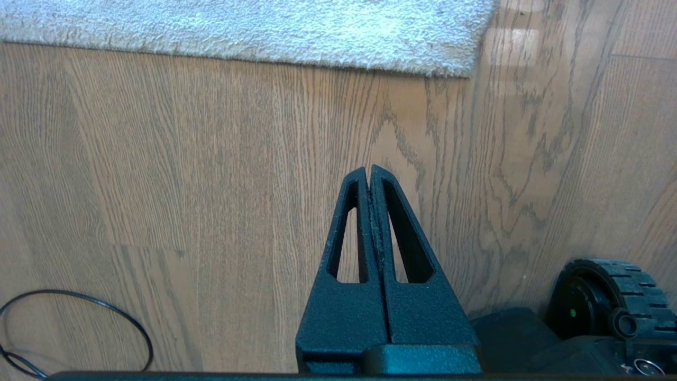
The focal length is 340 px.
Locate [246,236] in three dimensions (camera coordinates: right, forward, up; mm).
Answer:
(-136, 504, -59)

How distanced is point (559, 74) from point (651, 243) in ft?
0.945

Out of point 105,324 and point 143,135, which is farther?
point 105,324

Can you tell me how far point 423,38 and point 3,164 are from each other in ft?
1.929

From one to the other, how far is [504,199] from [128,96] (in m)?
0.505

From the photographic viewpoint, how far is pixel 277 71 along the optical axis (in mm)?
406

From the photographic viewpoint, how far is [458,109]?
1.362ft

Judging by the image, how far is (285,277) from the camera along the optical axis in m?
0.530

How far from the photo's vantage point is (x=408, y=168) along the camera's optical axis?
0.449 meters

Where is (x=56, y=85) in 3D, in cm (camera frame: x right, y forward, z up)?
(-35.5, 42.7, 14.0)

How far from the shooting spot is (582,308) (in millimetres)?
423

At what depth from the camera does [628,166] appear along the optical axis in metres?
0.433

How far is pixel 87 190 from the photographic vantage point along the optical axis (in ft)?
1.601

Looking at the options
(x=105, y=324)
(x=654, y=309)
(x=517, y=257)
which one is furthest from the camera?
(x=105, y=324)

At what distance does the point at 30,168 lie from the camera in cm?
48.0

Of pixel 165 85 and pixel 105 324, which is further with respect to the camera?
pixel 105 324

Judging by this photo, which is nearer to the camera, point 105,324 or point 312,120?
point 312,120

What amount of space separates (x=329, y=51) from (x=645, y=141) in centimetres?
40.1

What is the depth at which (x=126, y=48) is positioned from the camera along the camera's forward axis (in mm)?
398

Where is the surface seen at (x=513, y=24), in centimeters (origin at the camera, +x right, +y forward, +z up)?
(19.1, 37.3, 19.0)

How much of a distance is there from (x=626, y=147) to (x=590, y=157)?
4.2 cm

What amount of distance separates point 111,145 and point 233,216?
0.610 feet

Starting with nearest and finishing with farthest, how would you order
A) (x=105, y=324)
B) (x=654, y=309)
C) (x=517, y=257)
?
(x=654, y=309) < (x=517, y=257) < (x=105, y=324)
